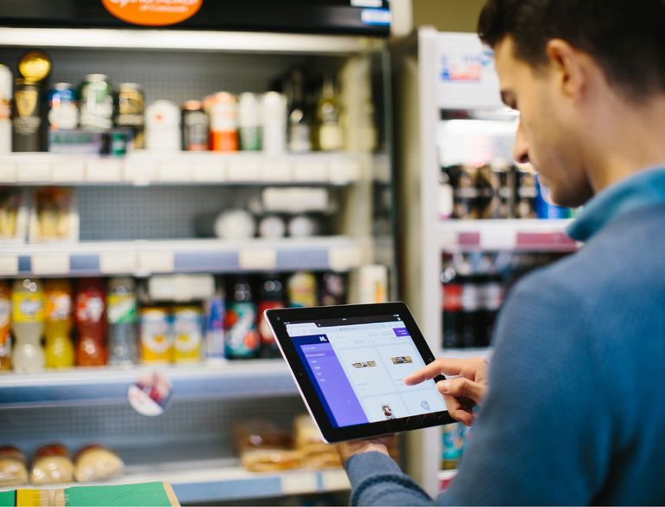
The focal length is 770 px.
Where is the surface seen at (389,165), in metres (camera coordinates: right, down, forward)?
(0.19, -0.30, 2.58)

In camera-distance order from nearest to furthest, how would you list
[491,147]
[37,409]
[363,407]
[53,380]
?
1. [363,407]
2. [53,380]
3. [37,409]
4. [491,147]

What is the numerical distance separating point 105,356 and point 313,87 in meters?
1.23

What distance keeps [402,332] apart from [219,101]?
5.18 ft

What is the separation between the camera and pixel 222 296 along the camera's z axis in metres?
2.76

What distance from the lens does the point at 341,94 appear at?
2.91 metres

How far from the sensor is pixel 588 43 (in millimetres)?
810

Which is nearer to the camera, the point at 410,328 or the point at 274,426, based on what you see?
the point at 410,328

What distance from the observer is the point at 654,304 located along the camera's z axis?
0.71 m

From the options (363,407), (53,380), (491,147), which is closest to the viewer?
(363,407)

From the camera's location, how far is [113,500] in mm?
1181

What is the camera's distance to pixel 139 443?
2.89 metres

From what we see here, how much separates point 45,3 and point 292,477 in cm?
167

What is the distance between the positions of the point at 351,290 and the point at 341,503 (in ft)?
2.62

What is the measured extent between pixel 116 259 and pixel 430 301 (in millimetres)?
1042

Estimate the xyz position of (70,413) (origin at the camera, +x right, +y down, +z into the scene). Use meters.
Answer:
(-0.98, 0.60, 2.86)

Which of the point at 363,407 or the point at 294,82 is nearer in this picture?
the point at 363,407

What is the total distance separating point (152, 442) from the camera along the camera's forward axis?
2.90 meters

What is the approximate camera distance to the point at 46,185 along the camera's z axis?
8.73 ft

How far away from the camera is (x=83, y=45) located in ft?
7.89

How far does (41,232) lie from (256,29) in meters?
0.98

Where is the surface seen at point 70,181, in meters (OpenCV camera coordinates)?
(-0.82, -0.22, 2.40)
